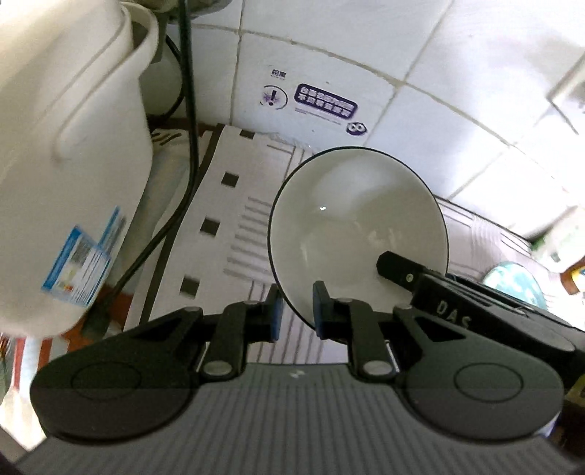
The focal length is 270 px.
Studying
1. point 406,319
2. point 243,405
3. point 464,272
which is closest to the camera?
point 243,405

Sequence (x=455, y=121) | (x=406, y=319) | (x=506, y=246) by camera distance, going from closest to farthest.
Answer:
(x=406, y=319) → (x=455, y=121) → (x=506, y=246)

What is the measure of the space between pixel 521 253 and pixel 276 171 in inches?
16.22

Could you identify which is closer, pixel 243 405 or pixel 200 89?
pixel 243 405

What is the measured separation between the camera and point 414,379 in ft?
0.172

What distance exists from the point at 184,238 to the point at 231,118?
14.3cm

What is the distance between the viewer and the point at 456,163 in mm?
276

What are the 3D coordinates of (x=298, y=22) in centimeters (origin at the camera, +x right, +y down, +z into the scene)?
(0.3, -16.6, 17.8)

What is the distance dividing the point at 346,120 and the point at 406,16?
0.414ft

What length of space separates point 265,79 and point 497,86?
224 millimetres

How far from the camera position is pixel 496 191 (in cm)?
29.5

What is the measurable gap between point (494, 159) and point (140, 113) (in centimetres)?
36.2

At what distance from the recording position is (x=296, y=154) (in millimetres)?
288

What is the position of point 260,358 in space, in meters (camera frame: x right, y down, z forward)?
(-0.026, 0.099, 0.189)

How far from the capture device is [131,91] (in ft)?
0.450

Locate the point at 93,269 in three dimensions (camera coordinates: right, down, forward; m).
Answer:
(-0.141, 0.030, 0.153)

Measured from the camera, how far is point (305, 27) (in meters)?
0.182

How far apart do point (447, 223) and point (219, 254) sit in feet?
0.882

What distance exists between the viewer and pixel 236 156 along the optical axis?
26.7cm

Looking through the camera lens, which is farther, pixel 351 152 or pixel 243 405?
pixel 351 152

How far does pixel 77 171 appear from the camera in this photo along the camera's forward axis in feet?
0.360

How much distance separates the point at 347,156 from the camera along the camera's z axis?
0.165m

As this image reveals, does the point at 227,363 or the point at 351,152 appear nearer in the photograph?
the point at 227,363
